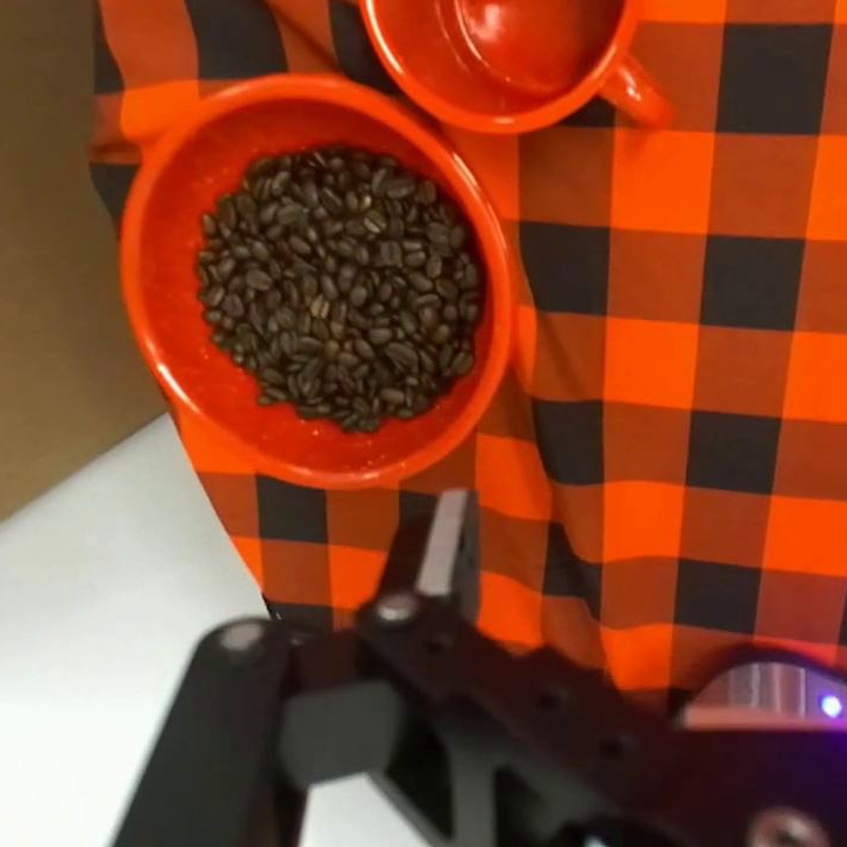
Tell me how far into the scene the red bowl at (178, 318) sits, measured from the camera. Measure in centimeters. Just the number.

37.5

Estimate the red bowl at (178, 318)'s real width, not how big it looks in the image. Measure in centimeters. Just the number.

16.9

